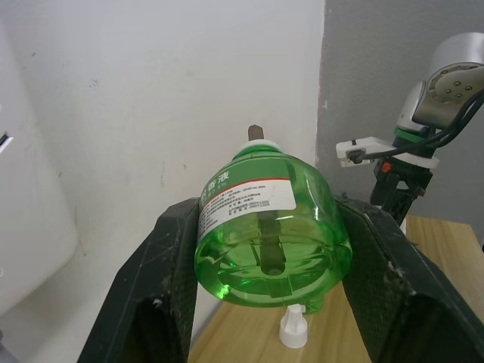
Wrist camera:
Input: would the green bottle seen at 273,249 be more than 21 mm across
Output: yes
Input: Out of the green bottle seen at 273,249 and the small white cap seen at 293,332, which one is the farther away?
Output: small white cap
